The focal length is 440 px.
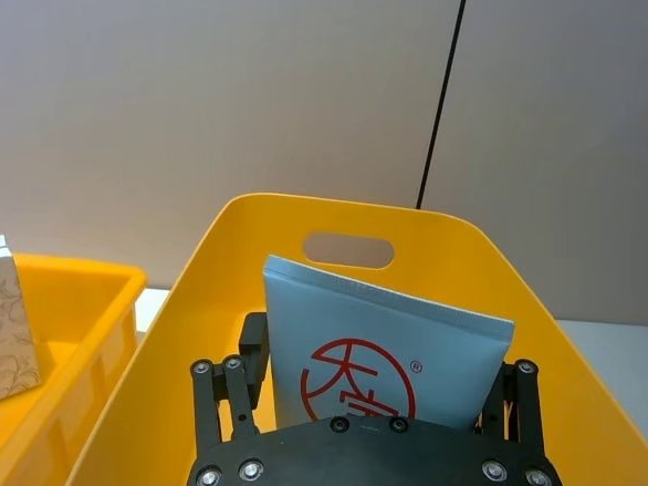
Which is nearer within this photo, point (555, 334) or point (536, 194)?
point (555, 334)

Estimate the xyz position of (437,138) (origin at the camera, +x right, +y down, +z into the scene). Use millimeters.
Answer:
(97, -89, 370)

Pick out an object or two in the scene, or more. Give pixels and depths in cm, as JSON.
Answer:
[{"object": "squeeze tube", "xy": [389, 334], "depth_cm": 13.5}]

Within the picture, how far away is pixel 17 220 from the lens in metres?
0.40

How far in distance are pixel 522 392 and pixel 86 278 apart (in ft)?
0.96

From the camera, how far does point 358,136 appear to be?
0.37m

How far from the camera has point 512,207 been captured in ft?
1.31

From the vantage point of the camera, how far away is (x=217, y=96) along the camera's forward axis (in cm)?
35.0

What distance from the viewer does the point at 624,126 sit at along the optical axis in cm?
36.6

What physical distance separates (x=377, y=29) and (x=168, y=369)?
28.0cm

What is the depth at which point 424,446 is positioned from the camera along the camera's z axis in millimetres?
112

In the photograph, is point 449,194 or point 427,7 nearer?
point 427,7

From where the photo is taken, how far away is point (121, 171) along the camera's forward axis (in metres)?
0.38

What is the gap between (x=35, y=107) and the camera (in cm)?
35.0

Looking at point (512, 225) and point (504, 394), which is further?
point (512, 225)

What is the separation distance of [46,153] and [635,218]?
536 mm

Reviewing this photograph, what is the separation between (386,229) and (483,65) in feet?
0.50

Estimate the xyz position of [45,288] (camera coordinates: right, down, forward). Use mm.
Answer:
(-203, 33, 319)
